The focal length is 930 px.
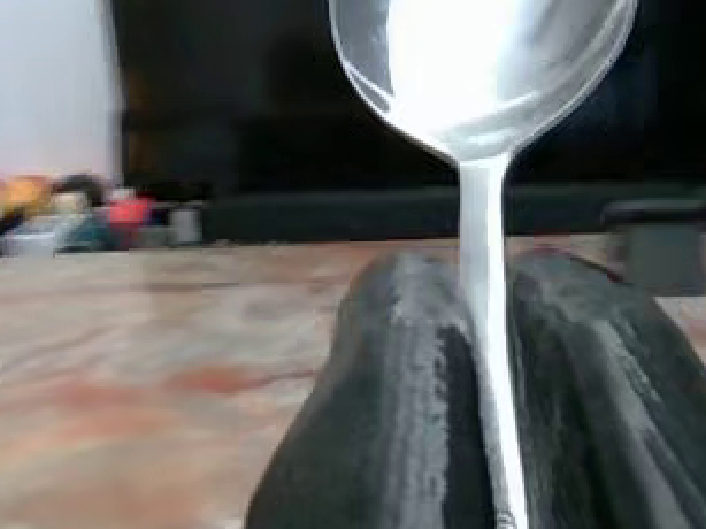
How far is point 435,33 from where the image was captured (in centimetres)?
12.4

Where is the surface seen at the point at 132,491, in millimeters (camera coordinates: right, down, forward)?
(-103, 107, 430)

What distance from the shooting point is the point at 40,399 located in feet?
1.82

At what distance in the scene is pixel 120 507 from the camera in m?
0.42

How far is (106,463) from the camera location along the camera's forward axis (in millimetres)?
463

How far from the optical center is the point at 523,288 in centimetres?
9.4

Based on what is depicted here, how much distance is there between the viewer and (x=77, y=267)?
0.91 metres

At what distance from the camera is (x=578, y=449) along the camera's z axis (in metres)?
0.07

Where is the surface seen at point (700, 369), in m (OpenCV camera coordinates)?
(0.027, 0.008, 0.072)

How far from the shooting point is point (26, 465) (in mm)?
467

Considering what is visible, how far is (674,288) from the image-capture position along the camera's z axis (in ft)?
2.23

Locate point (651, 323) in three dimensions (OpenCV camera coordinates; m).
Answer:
(0.025, 0.005, 0.077)
